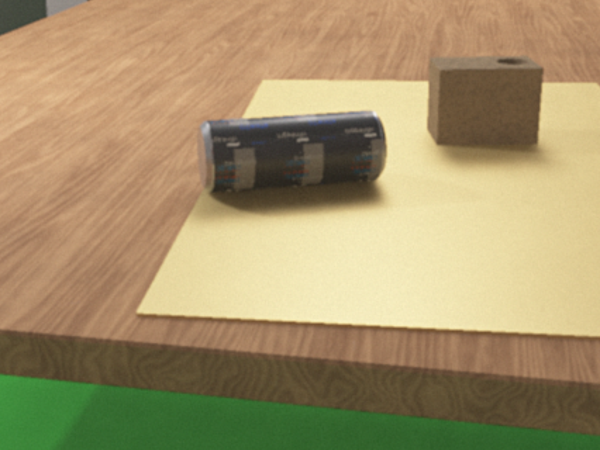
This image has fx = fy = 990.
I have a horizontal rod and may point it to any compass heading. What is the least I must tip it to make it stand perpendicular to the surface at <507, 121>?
Approx. 0°
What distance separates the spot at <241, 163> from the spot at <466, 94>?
Approx. 229 mm
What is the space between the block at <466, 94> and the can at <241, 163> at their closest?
Approx. 92 mm
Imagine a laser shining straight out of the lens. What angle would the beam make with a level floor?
Approx. 21°
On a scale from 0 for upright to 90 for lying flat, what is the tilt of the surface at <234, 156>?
Approx. 14°
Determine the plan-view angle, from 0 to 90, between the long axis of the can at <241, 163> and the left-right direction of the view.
Approx. 14°
